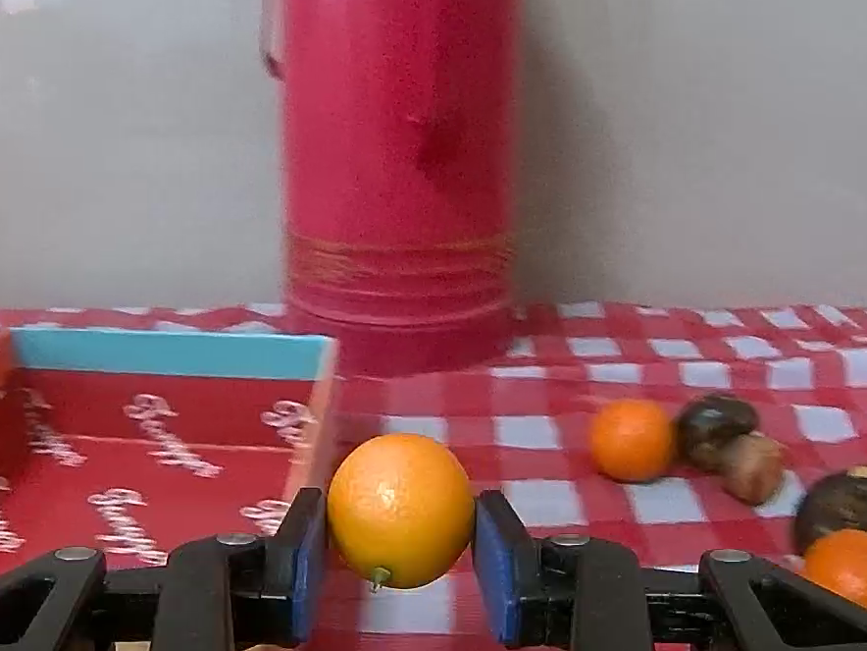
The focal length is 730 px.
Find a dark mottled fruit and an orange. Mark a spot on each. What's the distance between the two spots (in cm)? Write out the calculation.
Dark mottled fruit: pixel (856, 497), depth ≈ 25.3 cm
Orange: pixel (399, 502), depth ≈ 13.8 cm
Offset in the image plane ≈ 19.0 cm
Depth offset = 25.3 - 13.8 = 11.5 cm
Distance = √(offset in the image plane² + depth offset²) = √(19.0² + 11.5²) = 22.2 cm
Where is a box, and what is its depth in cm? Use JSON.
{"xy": [127, 444], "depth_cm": 34.7}
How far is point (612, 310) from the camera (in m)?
0.531
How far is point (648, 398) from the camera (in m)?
0.397
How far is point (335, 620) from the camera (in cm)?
24.2
